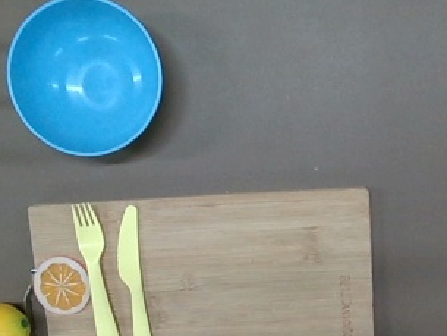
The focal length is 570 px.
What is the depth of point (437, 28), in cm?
53.2
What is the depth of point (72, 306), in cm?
55.9
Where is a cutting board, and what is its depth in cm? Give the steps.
Pixel: (211, 307)
Edges: (46, 321), (373, 304)
Size in the image = √((373 - 46)² + (321 - 304)²) = 327 px
Real size ≈ 32.5 cm
Depth = focal length × real size / size in the image = 570 × 32.5 / 327 = 56.7 cm
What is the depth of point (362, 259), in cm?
55.2
